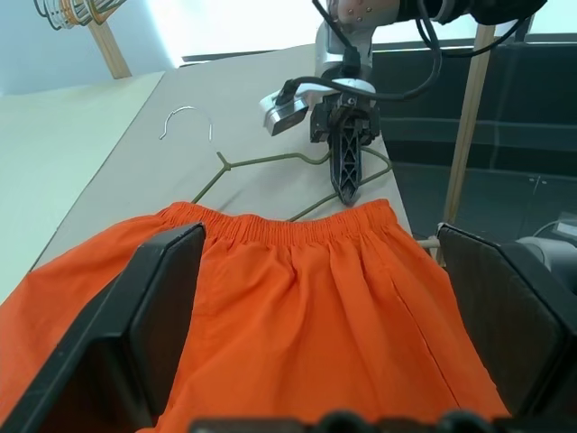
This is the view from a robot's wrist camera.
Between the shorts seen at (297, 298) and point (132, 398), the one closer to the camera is point (132, 398).
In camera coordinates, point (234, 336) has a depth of 24.8 centimeters.
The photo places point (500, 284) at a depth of 7.5 centimeters.
